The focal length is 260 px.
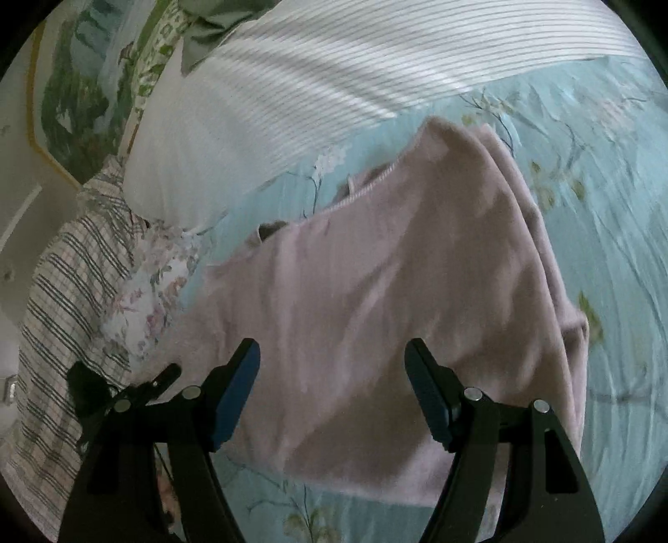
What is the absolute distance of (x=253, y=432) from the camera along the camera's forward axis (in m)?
0.217

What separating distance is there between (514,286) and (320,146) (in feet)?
1.192

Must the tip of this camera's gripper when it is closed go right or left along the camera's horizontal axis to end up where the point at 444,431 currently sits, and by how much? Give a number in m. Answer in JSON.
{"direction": "right", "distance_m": 0.036}

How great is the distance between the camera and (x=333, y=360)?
7.97 inches

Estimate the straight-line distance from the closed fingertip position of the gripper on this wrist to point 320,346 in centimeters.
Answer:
9.2

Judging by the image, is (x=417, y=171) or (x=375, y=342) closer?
(x=375, y=342)

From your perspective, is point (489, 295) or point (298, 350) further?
point (298, 350)

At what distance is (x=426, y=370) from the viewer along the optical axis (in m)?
0.087

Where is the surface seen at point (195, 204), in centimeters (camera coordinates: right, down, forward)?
(-32.9, -17.4, 54.5)

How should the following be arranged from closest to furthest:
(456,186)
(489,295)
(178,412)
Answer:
(178,412), (489,295), (456,186)

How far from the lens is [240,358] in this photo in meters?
0.095

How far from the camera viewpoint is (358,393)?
0.177 meters

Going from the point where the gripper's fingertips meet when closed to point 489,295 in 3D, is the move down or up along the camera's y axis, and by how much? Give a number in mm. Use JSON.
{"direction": "up", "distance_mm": 25}

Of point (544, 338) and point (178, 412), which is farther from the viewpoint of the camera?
point (544, 338)

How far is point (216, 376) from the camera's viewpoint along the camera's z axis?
0.272 ft

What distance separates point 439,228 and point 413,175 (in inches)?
2.94

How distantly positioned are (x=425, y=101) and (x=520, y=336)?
13.00 inches

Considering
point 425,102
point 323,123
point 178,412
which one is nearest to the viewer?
point 178,412

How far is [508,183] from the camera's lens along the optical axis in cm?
14.6

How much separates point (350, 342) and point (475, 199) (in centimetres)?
14.8

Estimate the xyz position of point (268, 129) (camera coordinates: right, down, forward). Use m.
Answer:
(-0.104, -0.242, 0.367)

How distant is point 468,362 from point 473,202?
0.114 metres

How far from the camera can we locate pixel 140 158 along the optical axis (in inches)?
18.19

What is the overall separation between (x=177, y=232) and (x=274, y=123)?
492 mm

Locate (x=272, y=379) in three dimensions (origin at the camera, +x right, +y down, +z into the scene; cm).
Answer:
(-5.9, 10.3, 23.7)

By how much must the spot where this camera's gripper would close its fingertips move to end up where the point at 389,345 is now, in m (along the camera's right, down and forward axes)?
(0.040, 0.013, 0.047)

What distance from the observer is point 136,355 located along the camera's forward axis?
1.730ft
